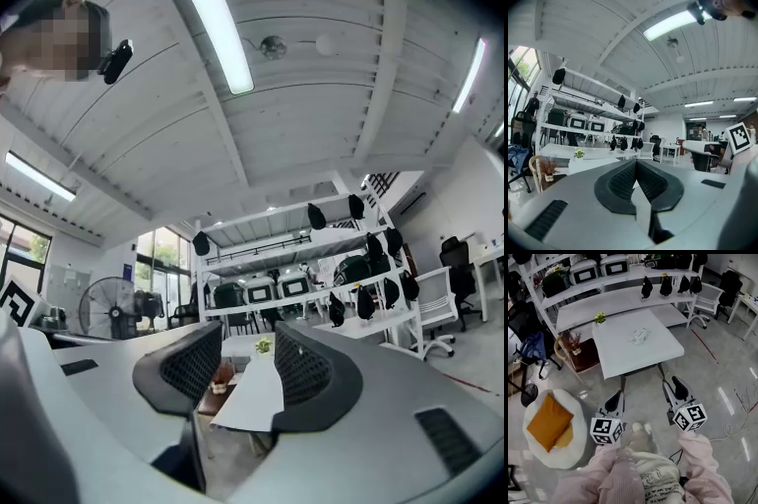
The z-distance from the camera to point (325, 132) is 159 cm.
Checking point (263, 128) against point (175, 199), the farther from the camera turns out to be point (175, 199).
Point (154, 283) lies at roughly 453 cm from the camera.
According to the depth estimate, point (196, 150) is 160 cm from the camera.
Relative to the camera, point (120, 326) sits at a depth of 114 cm.
